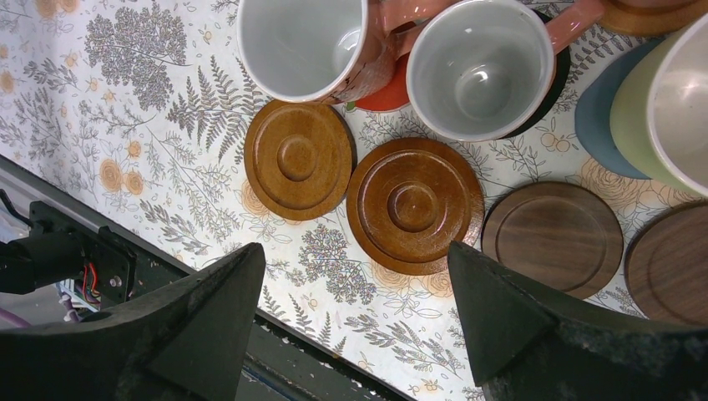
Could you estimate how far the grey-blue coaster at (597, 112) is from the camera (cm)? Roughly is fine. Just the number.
23
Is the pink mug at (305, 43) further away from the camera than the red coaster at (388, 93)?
No
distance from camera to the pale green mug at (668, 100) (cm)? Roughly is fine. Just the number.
22
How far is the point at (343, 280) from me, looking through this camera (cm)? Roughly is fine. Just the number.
33
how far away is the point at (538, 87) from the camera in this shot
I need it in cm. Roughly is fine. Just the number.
17
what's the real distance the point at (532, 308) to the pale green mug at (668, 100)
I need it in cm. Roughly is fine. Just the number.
22
